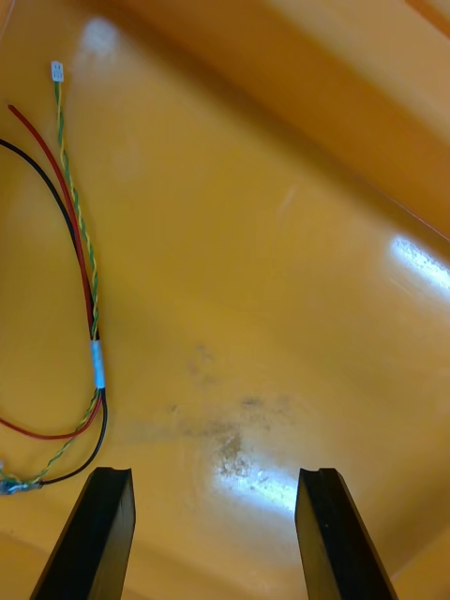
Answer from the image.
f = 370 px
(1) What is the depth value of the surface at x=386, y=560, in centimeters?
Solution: Roughly 21.2 cm
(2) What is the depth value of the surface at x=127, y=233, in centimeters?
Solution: Roughly 15.5 cm
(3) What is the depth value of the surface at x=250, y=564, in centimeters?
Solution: Roughly 21.6 cm
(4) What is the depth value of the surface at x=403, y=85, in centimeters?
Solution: Roughly 7.8 cm
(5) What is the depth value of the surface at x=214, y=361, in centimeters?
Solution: Roughly 17.2 cm
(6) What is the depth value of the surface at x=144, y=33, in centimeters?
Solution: Roughly 13.1 cm
